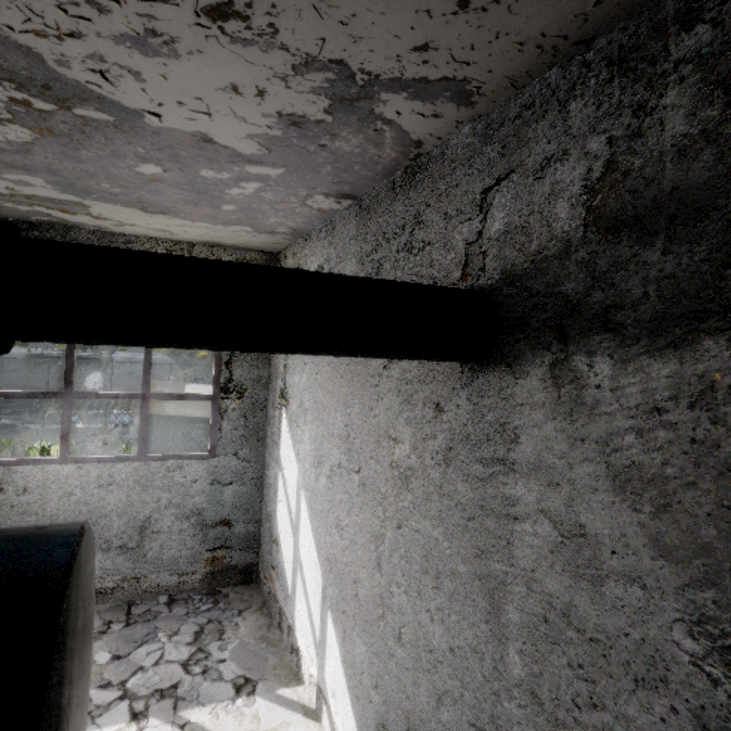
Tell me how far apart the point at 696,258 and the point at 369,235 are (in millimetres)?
3840

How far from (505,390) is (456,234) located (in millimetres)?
1467

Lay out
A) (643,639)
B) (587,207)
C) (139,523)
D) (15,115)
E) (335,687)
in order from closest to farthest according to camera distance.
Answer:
(643,639) < (587,207) < (15,115) < (335,687) < (139,523)

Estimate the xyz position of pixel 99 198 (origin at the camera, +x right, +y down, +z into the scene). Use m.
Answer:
(-3.84, -2.41, 6.50)

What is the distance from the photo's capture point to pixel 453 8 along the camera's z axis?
2.64 metres

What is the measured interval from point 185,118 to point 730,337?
4242 mm

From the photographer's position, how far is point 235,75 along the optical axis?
334 cm

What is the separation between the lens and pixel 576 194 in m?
3.01

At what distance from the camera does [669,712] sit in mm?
2496

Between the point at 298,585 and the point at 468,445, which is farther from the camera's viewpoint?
the point at 298,585

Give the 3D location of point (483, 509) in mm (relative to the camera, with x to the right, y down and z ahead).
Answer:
(880, 1082, 3751)

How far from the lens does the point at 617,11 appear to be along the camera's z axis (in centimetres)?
265

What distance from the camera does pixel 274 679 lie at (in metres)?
7.29

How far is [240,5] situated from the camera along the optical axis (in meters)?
2.63

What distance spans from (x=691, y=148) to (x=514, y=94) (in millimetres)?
1561

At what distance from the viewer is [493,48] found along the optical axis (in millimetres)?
2991

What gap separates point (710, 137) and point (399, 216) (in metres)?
3.08

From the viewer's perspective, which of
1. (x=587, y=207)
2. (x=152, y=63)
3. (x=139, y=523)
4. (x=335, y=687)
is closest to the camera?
(x=587, y=207)

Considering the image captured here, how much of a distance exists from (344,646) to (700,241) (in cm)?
571

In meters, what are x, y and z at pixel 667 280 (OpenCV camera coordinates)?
(1.53, -0.44, 2.50)

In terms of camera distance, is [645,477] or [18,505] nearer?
[645,477]

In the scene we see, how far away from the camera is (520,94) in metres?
3.47
